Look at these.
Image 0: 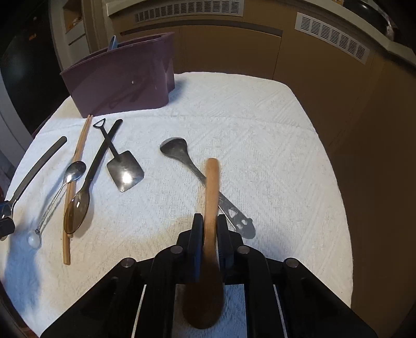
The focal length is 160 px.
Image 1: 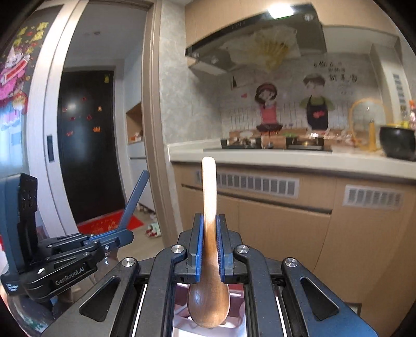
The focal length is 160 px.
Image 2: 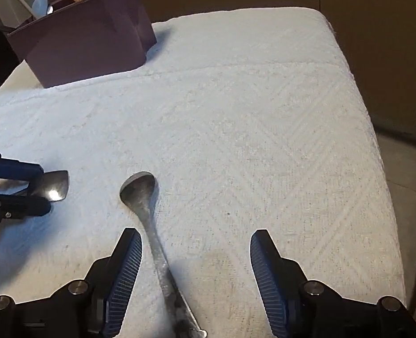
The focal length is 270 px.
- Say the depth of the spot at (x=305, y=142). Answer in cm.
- approx. 19.0 centimetres
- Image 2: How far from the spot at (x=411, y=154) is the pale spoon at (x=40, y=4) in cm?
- approx. 102.5 centimetres
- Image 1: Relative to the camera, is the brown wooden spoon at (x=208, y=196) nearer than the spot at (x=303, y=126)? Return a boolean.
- true
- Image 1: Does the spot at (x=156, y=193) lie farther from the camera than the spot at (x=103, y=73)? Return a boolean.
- false
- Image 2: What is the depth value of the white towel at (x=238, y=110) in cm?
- approx. 22.3 centimetres
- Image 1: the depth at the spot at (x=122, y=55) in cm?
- approx. 163.8 centimetres
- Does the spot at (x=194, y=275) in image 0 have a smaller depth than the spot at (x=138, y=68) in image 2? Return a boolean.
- true
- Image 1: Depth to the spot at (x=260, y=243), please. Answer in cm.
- approx. 73.0 centimetres
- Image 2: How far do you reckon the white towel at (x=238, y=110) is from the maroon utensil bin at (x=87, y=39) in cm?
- approx. 20.0 centimetres
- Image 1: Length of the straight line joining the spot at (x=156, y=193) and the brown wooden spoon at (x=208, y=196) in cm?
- approx. 100.7 centimetres
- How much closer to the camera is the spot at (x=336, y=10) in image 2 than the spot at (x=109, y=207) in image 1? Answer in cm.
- 147.2 centimetres
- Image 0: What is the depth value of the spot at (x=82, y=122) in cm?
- approx. 20.5 centimetres
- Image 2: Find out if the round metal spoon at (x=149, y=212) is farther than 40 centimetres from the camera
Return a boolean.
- false
